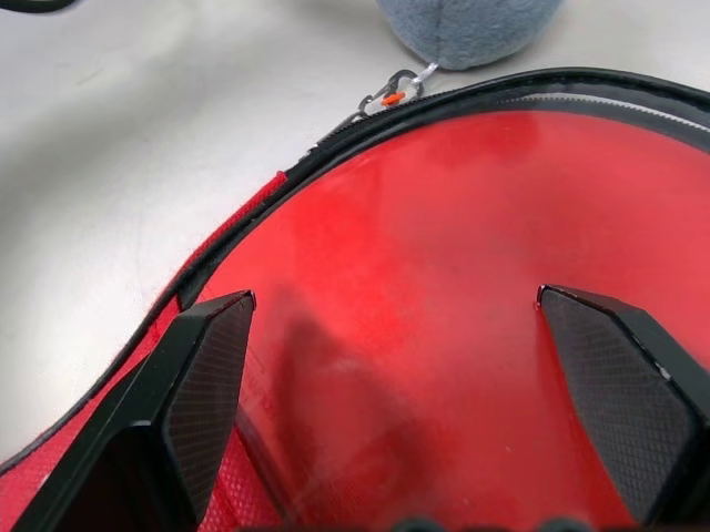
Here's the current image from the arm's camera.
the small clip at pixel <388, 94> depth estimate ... 17 centimetres
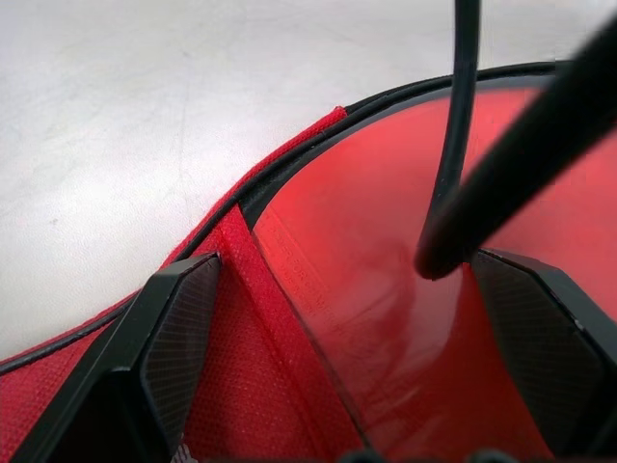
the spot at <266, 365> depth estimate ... 9 centimetres
